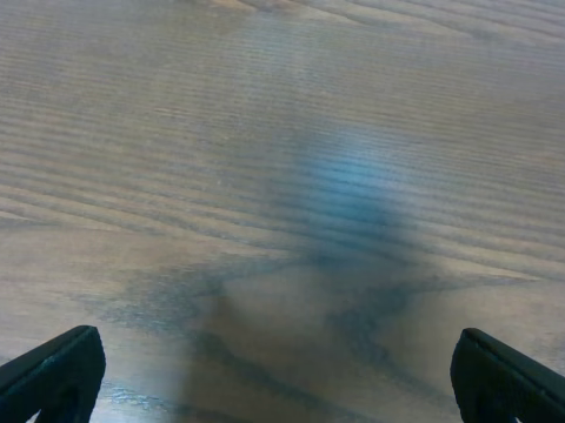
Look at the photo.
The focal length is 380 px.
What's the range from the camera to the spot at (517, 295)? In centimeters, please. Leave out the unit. 19.7
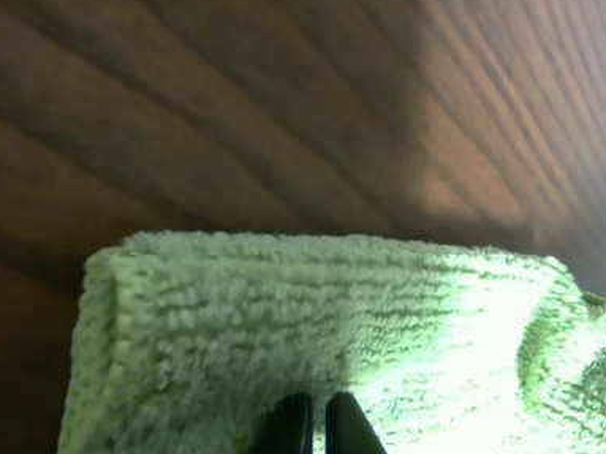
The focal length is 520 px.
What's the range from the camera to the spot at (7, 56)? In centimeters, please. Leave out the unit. 5.5
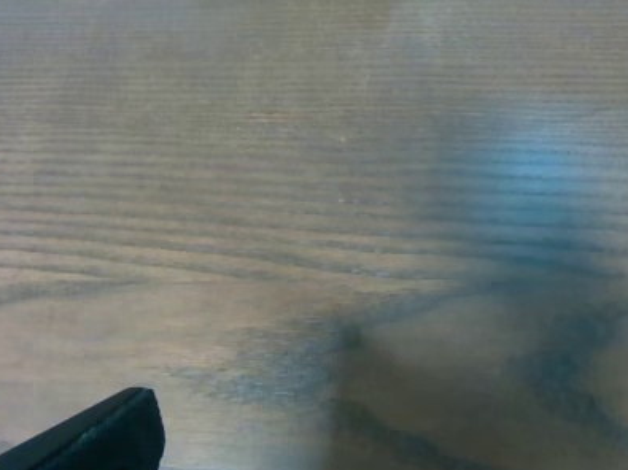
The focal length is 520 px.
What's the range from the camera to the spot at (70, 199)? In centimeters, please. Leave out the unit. 24.6
